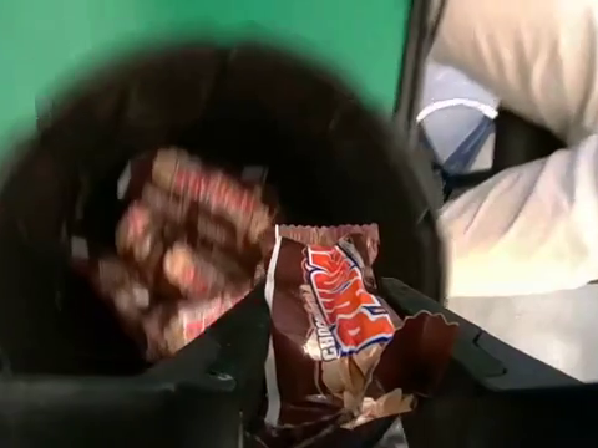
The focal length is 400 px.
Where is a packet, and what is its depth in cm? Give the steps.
Pixel: (358, 359)
Edge pixels: (272, 335), (454, 342)
Size in the image = √((454 − 272)² + (342 − 335)²) = 182 px
Physical size ≈ 3.5 cm
Depth = focal length × physical size / size in the image = 400 × 3.5 / 182 = 7.7 cm
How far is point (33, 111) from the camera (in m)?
0.24
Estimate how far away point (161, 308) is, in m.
0.21
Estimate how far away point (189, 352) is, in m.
0.07
